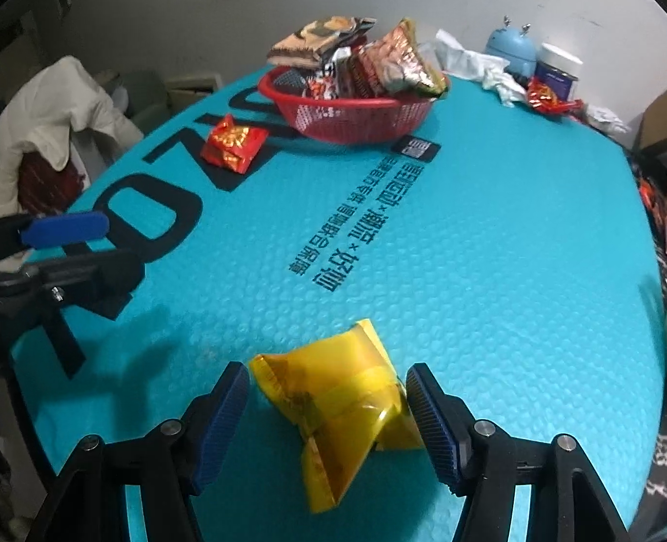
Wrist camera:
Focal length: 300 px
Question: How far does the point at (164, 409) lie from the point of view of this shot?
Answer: 0.14 metres

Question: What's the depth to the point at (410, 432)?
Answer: 0.11 metres

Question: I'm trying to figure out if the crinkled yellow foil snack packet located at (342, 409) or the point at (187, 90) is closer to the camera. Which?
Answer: the crinkled yellow foil snack packet located at (342, 409)

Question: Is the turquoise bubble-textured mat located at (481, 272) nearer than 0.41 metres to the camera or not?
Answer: yes

